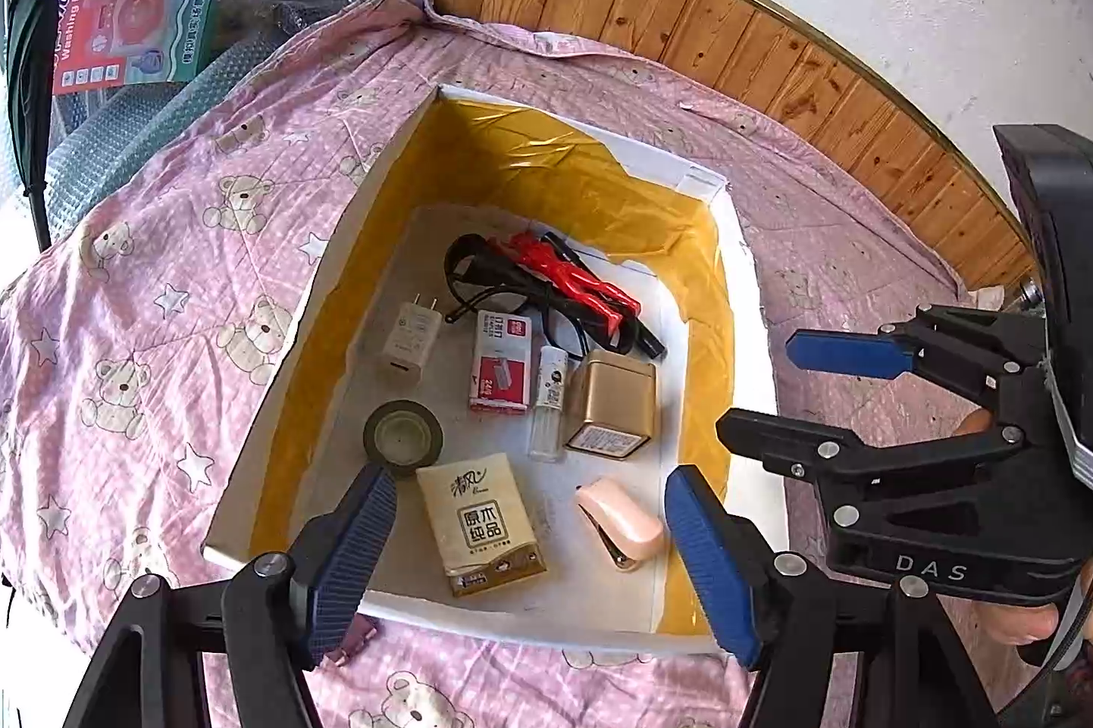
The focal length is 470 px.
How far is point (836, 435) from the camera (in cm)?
12.1
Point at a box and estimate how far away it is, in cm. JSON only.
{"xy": [502, 335], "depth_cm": 31.6}
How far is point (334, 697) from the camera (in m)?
0.183
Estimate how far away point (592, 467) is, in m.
0.299
